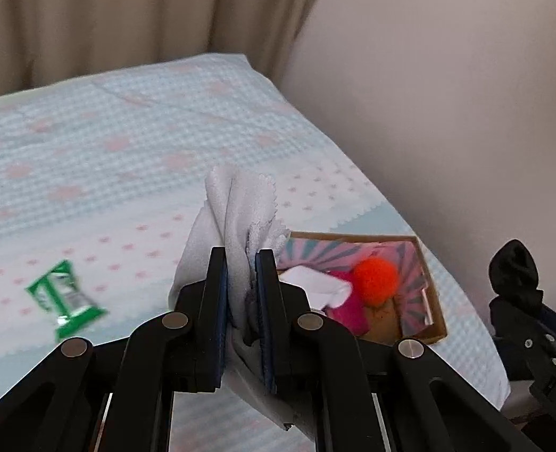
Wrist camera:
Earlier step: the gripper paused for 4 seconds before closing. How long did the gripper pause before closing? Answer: It paused for 4 seconds.
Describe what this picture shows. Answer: A black gripper holds a crumpled whitish item over a pale patterned fabric surface, with an open box of colourful items and a small green packet nearby.
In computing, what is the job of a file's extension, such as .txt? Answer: It indicates the file's type, which helps the computer choose a program to open it.
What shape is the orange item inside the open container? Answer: Roughly round
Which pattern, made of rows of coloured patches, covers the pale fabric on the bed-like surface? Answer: Checks
How do the spot at 349,313 and the pale grey cloth at 237,206 compare, which is closer to the camera? Reply in plain English. Answer: Going with the pale grey cloth.
